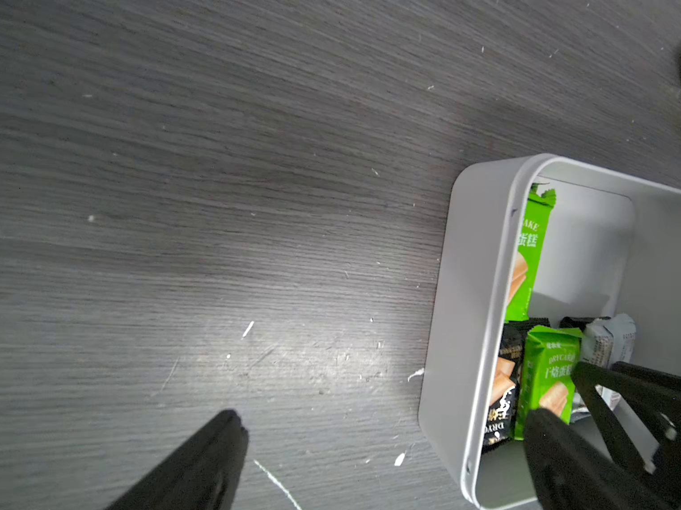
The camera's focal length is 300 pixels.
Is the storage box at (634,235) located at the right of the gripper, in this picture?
Yes.

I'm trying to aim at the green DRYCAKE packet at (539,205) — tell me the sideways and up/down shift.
9.5 centimetres right, then 3.7 centimetres up.

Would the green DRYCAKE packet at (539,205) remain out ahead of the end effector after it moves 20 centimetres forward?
No.

